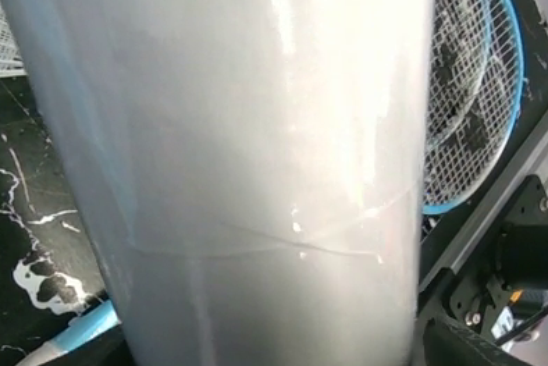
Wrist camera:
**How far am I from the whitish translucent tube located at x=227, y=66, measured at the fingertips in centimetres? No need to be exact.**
9 centimetres.

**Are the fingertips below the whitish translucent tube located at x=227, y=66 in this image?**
Yes.

